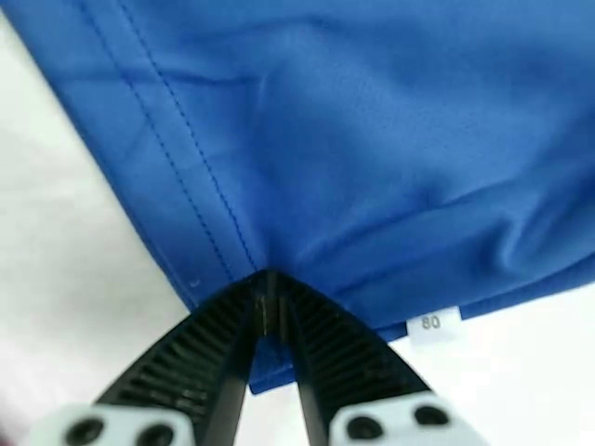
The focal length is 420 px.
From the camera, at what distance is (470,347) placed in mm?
134

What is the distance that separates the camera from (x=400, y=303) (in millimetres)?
131

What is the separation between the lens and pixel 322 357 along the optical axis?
9.3 cm

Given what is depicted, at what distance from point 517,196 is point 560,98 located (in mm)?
29

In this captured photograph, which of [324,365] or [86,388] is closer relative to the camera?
[324,365]

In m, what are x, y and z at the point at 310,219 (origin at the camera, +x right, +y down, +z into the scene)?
(0.004, -0.001, 0.122)

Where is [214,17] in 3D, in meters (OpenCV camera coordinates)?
(-0.020, -0.050, 0.102)

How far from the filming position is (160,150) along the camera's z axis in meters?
0.113

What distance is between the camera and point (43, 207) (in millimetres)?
113

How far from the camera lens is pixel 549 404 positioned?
0.463 feet

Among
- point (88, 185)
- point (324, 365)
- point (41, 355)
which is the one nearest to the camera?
point (324, 365)

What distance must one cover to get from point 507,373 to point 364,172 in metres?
0.081

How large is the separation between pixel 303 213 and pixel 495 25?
6.9 cm

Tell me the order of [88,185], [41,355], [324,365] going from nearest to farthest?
[324,365] < [88,185] < [41,355]

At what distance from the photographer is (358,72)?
109 millimetres

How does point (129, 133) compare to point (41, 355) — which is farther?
point (41, 355)

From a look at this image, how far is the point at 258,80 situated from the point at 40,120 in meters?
0.055

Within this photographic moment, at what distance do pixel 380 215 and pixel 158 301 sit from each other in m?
0.070

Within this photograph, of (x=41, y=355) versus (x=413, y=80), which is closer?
(x=413, y=80)

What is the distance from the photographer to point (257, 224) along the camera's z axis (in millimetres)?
123

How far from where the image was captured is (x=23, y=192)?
0.367 ft

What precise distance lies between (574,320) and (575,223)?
0.030 m

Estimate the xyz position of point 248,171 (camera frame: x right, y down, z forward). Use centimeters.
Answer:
(-1.4, -1.4, 11.8)
